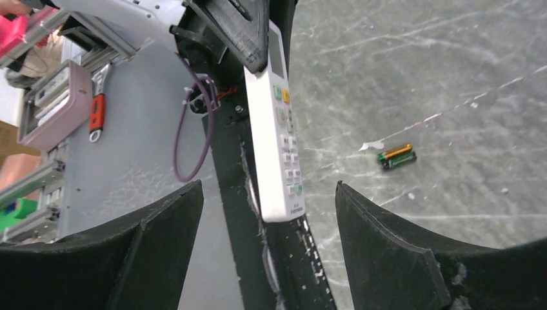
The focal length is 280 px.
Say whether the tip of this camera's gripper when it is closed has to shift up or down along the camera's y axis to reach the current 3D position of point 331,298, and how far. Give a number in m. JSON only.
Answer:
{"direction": "down", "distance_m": 0.153}

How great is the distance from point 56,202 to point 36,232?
2.67 inches

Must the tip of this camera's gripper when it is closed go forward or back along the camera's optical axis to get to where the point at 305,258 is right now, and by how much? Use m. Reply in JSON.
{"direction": "forward", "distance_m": 0.212}

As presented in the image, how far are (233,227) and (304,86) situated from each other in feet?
0.832

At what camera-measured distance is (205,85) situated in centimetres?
55.1

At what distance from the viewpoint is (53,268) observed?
5.2 centimetres

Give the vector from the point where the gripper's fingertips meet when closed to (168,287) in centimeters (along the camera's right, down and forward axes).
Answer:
(-3.6, 3.2, -4.3)

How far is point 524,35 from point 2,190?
1.056 m

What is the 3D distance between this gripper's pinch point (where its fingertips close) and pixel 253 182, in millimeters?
283

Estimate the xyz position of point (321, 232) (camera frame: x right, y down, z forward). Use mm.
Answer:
(56, 103, 366)

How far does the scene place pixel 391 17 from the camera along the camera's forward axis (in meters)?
0.452

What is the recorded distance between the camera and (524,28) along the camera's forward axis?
36.4 centimetres

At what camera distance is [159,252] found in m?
0.098

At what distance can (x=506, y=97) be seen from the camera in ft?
1.118

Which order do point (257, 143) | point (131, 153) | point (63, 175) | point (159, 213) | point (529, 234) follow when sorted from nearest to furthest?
point (159, 213), point (257, 143), point (529, 234), point (131, 153), point (63, 175)

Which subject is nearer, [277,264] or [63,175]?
[277,264]

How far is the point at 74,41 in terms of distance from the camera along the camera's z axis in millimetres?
772

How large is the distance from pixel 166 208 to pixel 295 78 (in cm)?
41.2

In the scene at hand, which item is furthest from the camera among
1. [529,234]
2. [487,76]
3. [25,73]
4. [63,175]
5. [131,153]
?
[25,73]

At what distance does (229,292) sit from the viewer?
0.378 metres

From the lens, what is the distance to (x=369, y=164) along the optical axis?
375mm

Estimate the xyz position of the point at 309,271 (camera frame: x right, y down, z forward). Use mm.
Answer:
(40, 149, 353)

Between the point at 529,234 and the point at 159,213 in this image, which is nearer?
the point at 159,213

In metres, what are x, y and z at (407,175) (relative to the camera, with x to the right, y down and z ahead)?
(0.163, 0.028, 0.351)

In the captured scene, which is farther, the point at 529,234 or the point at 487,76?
the point at 487,76

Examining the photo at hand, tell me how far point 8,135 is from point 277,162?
0.946 meters

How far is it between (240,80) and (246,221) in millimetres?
252
